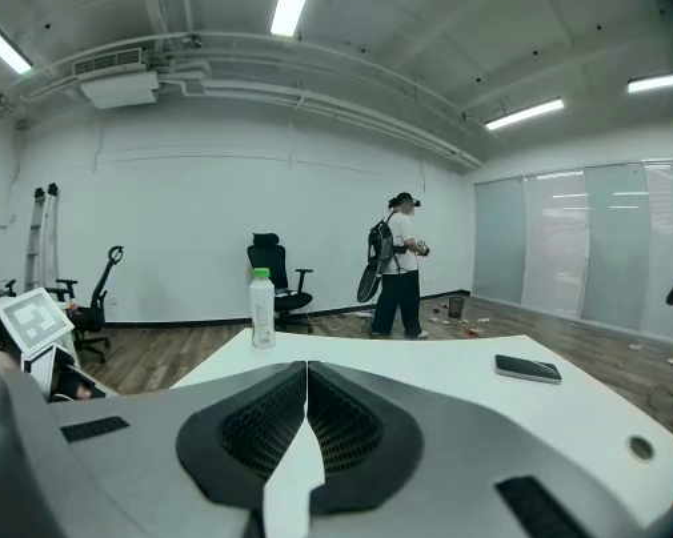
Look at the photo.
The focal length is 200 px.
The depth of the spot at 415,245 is 193.9 cm.
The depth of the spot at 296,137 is 238.1 cm.
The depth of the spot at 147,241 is 173.8 cm.
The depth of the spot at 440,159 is 367.4 cm.
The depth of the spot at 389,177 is 312.0 cm.
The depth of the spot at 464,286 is 426.4 cm.
